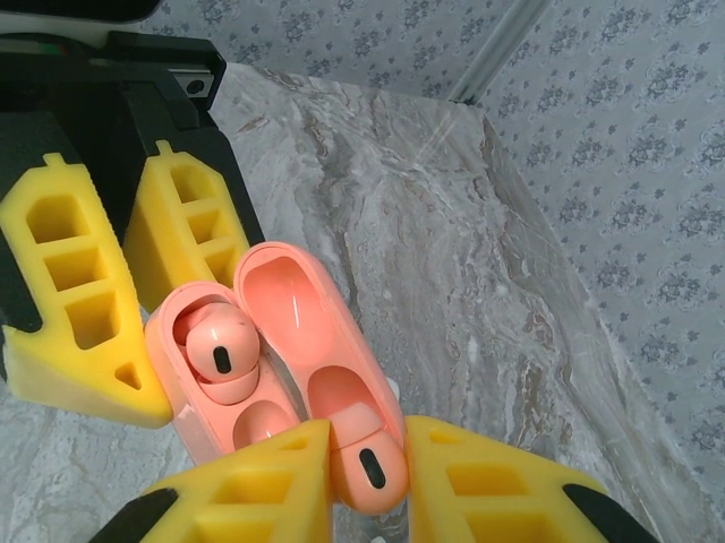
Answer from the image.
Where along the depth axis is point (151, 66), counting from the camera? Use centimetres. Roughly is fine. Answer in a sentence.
Measured from the camera, point (151, 66) is 13 cm away.

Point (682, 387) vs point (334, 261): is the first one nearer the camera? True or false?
false

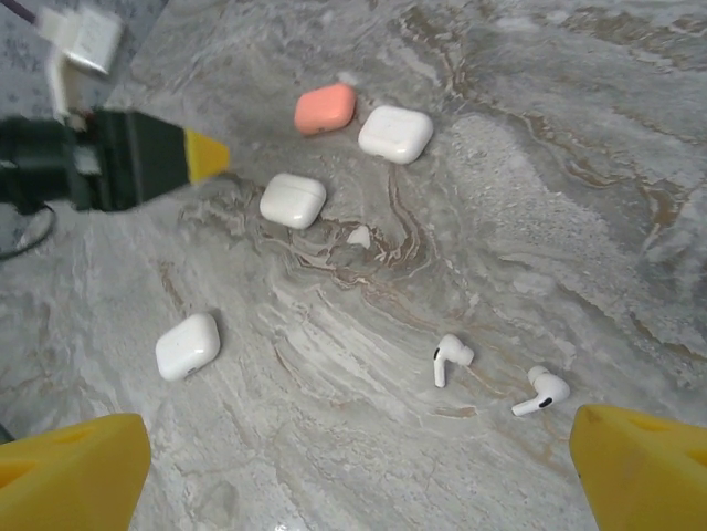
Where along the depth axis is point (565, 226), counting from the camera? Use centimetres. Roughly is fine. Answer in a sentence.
Measured from the camera, point (565, 226) is 27 cm away.

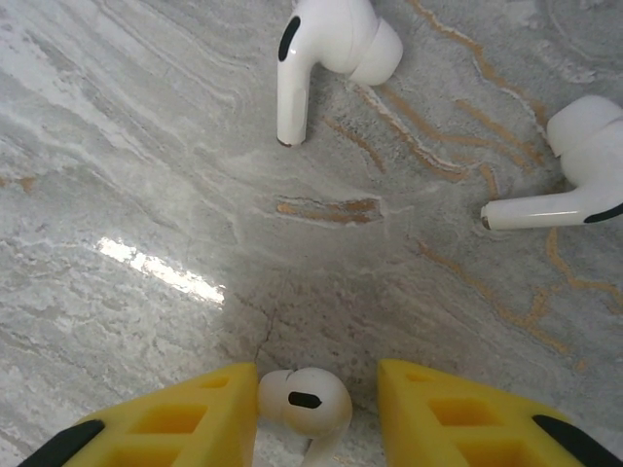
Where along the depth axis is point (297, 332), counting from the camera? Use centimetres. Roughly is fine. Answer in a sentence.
Measured from the camera, point (297, 332) is 9 cm away.

